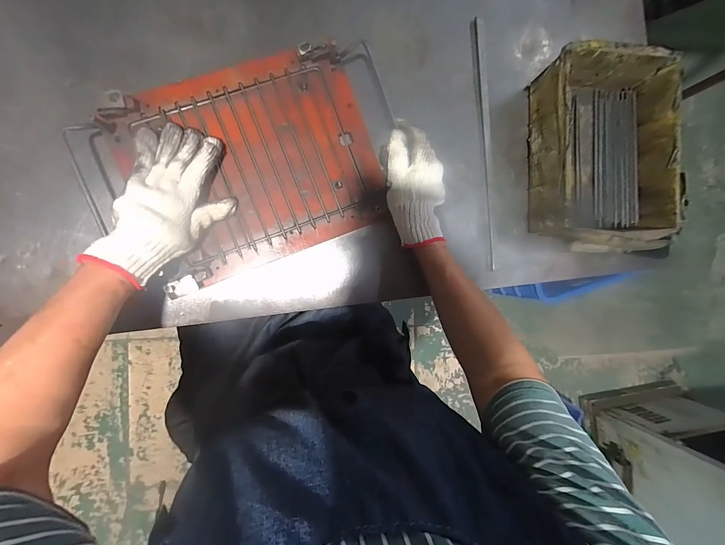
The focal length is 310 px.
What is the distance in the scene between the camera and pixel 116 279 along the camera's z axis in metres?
0.299

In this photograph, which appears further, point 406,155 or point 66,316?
point 406,155

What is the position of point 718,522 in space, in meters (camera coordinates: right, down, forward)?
(0.908, 0.636, 0.782)

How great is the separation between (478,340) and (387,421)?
0.151m

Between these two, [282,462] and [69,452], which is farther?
[69,452]

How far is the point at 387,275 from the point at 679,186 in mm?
404

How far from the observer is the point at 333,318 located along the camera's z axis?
54.7cm

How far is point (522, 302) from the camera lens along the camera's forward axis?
3.782ft

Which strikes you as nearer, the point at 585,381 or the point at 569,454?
the point at 569,454

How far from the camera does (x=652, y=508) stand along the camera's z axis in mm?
974

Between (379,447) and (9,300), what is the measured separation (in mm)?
467

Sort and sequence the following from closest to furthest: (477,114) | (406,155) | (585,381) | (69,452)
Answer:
(406,155), (477,114), (69,452), (585,381)

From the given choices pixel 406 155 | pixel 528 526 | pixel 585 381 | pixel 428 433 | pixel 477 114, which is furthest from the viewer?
pixel 585 381

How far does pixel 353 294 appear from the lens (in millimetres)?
433

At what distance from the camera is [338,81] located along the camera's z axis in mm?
402

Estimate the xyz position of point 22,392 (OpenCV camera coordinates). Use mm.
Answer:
(-257, 91, 232)

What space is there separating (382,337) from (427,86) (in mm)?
380

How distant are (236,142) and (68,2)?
0.237 metres

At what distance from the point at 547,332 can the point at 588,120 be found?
98.5 cm

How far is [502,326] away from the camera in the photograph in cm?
35.5

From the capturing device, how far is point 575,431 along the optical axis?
0.877 feet

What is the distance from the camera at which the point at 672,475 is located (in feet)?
2.912

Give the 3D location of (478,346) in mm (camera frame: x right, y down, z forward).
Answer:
(132, 84, 352)
